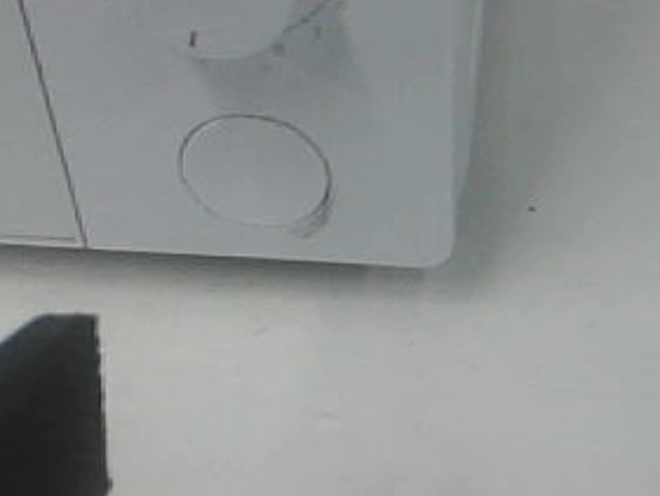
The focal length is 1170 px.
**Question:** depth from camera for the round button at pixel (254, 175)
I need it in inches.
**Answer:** 11.2

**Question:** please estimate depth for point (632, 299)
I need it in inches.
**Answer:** 12.3

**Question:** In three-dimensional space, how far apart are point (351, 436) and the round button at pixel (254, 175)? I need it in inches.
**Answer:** 2.6

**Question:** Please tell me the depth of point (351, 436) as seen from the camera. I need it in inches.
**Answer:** 11.3

